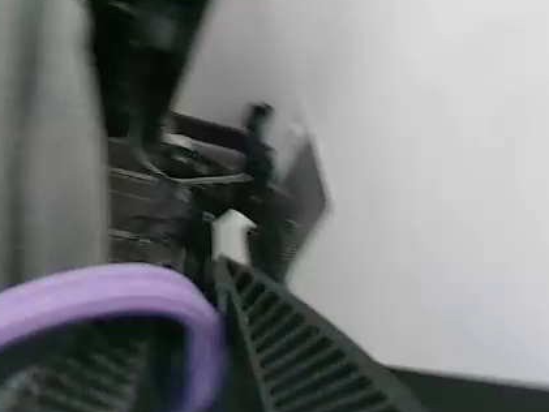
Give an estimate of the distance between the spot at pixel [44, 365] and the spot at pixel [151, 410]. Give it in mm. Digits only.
19
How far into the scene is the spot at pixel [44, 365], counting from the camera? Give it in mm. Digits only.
96
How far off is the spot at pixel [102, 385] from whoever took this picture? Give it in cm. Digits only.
9.6
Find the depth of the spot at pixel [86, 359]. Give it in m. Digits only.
0.099
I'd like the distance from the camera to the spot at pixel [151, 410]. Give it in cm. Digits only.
10.2
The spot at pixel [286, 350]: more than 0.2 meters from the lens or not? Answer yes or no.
No.
